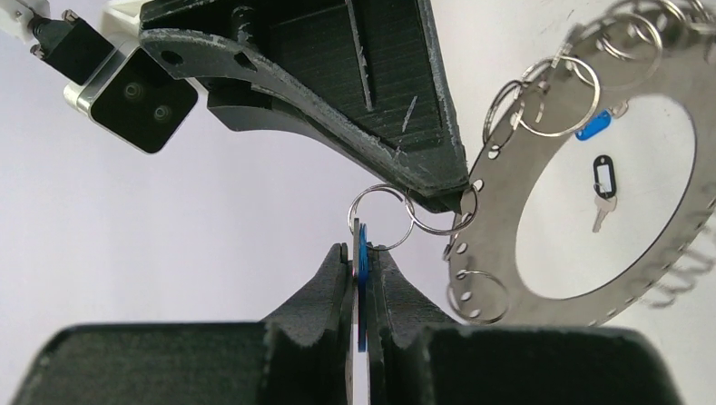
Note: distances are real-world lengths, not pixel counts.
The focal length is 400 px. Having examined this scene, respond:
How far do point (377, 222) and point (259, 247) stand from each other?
0.587 ft

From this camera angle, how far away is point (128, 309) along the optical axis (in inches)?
20.21

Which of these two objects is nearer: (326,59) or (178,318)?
(326,59)

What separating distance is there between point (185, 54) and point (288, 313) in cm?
11.0

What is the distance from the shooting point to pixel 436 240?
627mm

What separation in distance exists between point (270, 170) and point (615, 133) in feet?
1.450

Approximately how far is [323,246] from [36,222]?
37.4 centimetres

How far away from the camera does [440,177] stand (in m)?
0.112

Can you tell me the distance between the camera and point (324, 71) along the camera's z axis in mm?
129

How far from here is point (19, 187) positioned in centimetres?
52.5

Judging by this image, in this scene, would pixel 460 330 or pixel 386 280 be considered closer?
pixel 460 330

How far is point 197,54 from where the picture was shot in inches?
5.58

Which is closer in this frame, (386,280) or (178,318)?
(386,280)

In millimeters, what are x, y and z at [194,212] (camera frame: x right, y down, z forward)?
(-227, 15, 554)

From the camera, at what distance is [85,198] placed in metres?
0.534

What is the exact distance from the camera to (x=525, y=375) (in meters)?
0.030

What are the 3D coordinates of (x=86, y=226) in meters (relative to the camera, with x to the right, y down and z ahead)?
(-0.359, 0.032, 0.527)
